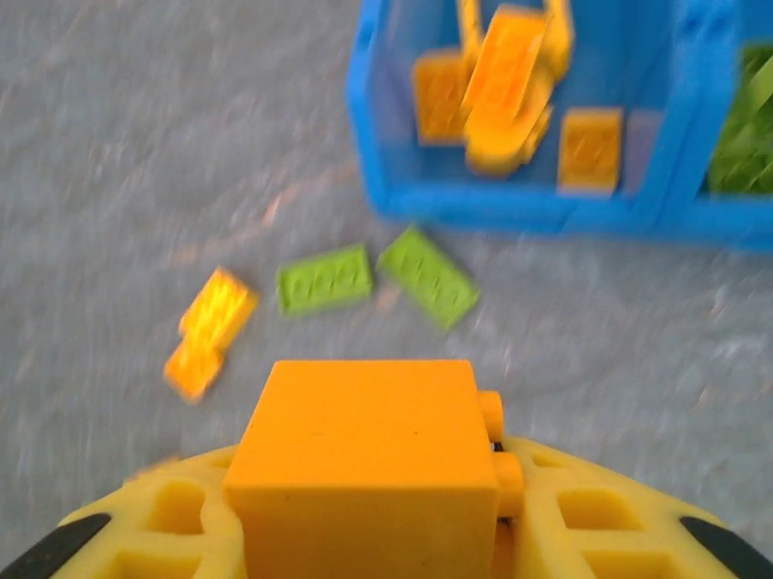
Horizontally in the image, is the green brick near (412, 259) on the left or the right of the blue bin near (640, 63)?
left
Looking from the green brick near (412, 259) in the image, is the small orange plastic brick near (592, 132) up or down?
up
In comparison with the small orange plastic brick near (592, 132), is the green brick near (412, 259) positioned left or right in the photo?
left
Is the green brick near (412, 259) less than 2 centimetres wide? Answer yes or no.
No.
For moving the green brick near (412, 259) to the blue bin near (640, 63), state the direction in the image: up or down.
up
